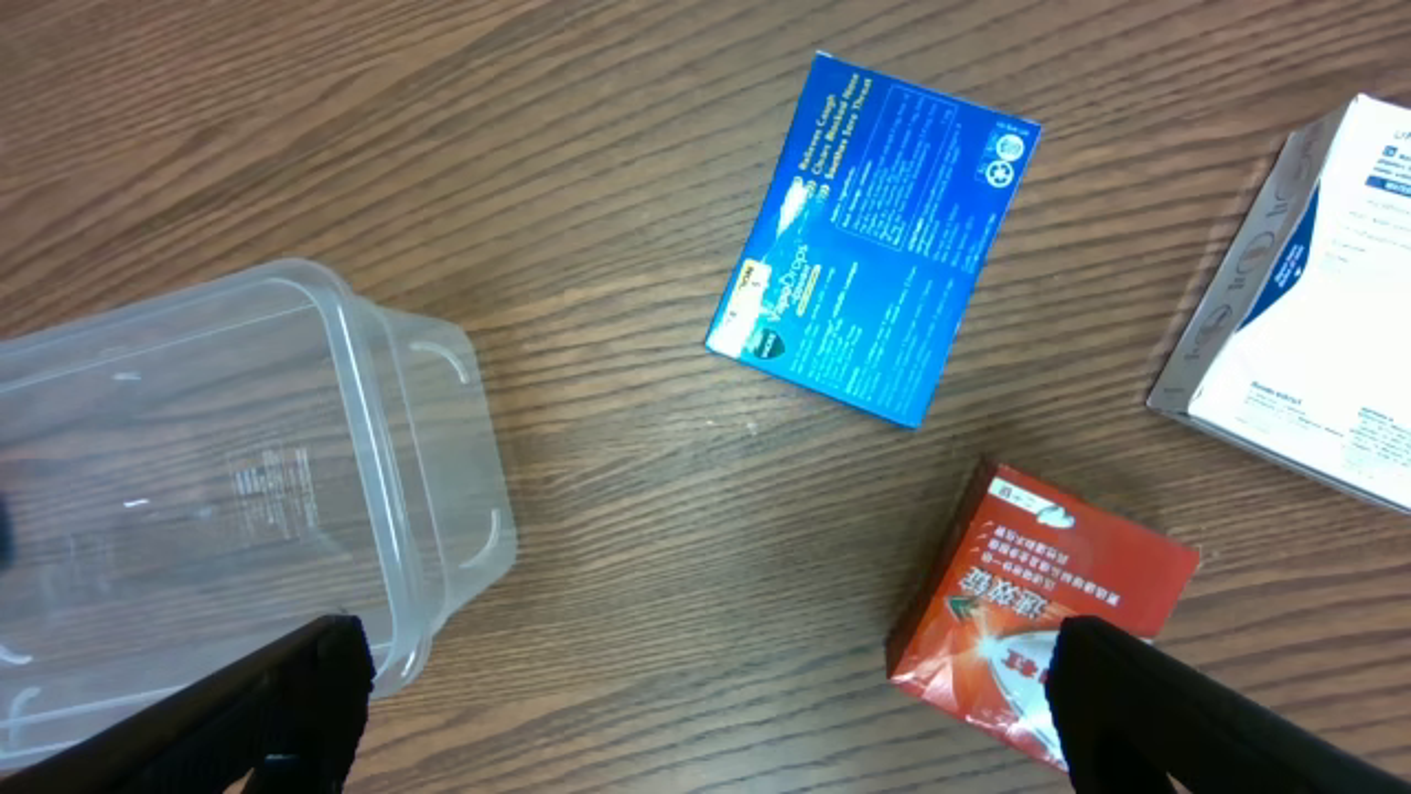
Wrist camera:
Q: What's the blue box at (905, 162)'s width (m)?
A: 0.077 m
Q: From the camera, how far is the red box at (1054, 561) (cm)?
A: 23.9 cm
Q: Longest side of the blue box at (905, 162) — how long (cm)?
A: 11.1 cm
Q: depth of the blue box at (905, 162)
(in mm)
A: 247 mm
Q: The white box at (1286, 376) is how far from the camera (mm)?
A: 222 mm
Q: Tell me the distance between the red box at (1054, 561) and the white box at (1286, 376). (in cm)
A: 9.1 cm
